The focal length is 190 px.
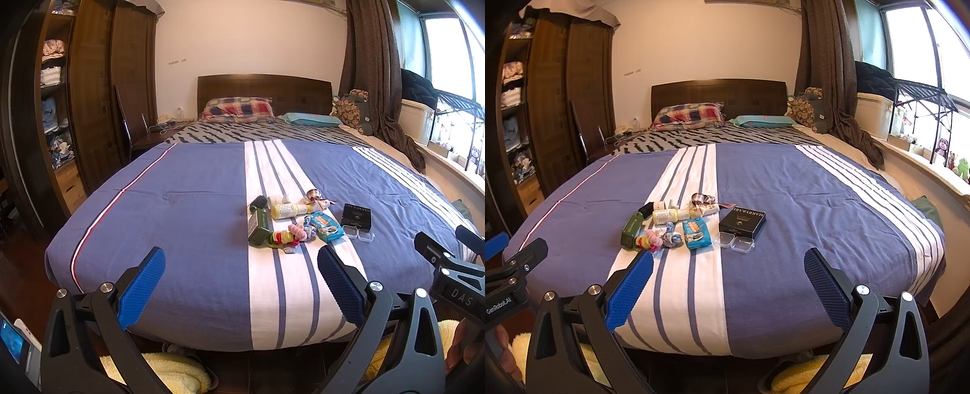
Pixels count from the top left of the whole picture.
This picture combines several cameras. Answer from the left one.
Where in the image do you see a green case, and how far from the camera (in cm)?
[258,227], 31.9 cm

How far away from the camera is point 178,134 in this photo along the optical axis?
122.4 cm

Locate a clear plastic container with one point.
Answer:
[360, 235]

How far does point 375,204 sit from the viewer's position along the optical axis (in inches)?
16.50

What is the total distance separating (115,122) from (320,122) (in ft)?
5.844

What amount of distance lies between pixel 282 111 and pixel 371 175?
56.62 inches

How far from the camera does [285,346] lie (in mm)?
266

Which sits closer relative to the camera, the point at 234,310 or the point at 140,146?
the point at 234,310

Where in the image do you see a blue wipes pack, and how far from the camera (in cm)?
(327, 227), 33.3 cm

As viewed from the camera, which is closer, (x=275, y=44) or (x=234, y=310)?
(x=234, y=310)

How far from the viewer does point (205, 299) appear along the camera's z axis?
24.4cm

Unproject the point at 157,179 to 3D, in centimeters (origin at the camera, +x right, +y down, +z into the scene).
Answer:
(-28.8, -5.5, 58.0)

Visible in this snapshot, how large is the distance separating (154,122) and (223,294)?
2.173 metres

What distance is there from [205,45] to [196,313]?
2239 mm

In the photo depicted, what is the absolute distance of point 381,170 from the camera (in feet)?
2.203

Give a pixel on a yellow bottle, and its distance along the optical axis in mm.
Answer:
(285,210), 385 mm

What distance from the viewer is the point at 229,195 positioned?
0.487 meters

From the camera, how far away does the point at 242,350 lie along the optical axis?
0.876ft

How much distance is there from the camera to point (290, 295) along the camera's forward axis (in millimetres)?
241

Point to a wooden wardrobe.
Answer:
(91, 91)

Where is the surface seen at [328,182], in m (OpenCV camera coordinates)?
(0.266, -0.042, 0.542)

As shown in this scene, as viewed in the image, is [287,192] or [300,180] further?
[300,180]

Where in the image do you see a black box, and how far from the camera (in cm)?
(357,217), 35.1 cm
